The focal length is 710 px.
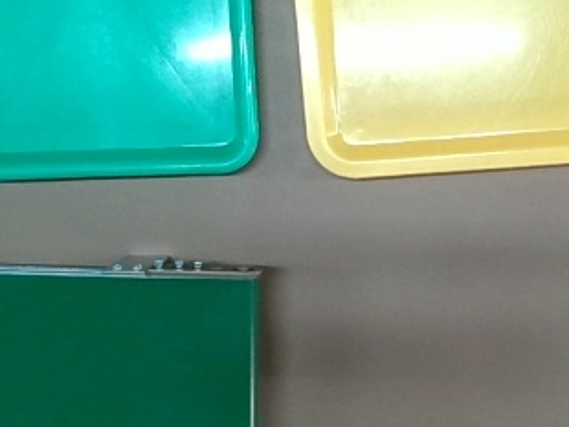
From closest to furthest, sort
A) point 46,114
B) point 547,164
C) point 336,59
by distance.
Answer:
point 547,164 → point 336,59 → point 46,114

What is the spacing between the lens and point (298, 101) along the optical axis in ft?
1.88

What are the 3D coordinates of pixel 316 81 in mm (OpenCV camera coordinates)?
(26, -102, 555)

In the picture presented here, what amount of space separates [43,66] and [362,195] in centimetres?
27.5

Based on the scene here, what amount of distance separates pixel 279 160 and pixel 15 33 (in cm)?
23.2

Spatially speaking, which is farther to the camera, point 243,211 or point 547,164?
point 243,211

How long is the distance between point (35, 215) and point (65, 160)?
0.185 feet

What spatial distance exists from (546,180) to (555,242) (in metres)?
0.05

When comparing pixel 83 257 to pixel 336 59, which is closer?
pixel 336 59

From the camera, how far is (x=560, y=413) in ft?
1.88

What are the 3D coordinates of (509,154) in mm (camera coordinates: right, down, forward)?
(174, -46, 533)

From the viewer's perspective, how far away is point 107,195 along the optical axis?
60.3cm

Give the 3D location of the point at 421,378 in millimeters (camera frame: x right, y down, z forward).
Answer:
(115, 139, 585)

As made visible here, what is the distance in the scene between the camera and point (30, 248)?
2.027 ft

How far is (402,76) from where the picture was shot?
559 millimetres

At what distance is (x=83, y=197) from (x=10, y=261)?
0.274 feet

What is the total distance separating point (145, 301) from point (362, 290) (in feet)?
0.56

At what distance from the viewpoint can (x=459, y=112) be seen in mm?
557

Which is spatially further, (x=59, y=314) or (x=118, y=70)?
(x=118, y=70)

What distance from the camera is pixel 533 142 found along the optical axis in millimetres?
539

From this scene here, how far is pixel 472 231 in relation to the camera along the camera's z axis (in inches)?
22.23

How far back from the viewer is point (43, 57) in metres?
0.60

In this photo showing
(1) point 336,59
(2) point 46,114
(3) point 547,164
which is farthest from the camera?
(2) point 46,114
